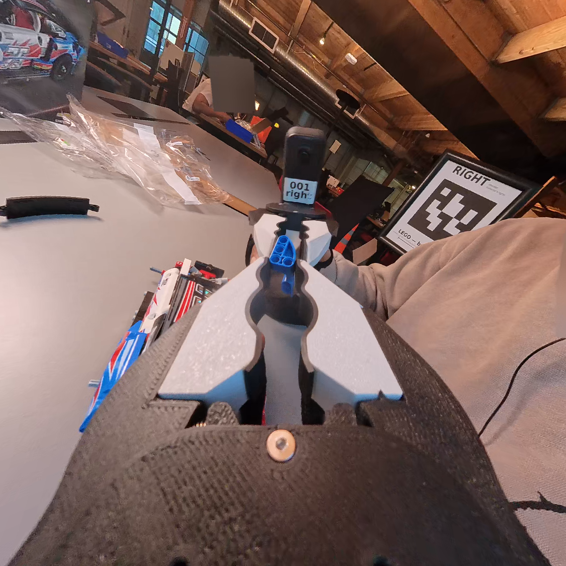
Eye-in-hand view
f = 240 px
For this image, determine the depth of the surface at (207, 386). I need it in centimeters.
6.5 centimeters.
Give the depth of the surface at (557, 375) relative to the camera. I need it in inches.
7.0 inches.
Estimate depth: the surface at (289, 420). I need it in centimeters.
24.5 centimeters.
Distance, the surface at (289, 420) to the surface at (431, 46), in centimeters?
470.1 centimeters.
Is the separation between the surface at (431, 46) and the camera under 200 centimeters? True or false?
False.
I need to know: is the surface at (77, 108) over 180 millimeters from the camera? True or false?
True.
